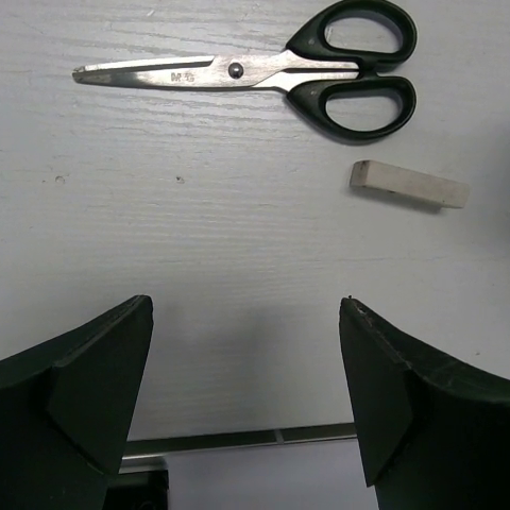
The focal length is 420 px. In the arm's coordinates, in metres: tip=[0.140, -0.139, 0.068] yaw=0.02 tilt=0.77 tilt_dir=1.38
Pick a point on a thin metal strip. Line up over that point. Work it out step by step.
Thin metal strip: at (245, 437)
Going straight down, the gripper lands at: (223, 275)
Error right in the picture ≈ 0.012 m
Error up in the picture ≈ -0.090 m
Picture right, in the arm's axes = (cos(yaw), sin(yaw)) = (cos(0.02), sin(0.02)) = (1.000, 0.020)
Picture up, in the arm's axes = (-sin(yaw), cos(yaw)) = (-0.020, 1.000)
Move = error right · picture right + error up · picture up = 0.012 · (1.000, 0.020) + (-0.090) · (-0.020, 1.000) = (0.014, -0.090) m
Goal = tip + move = (0.140, -0.139) + (0.014, -0.090) = (0.154, -0.229) m
Distance to move = √(0.014² + (-0.090)²) = 0.091 m
Lined up before moving (within 0.02 m)? 0.091 ≥ 0.02, so no
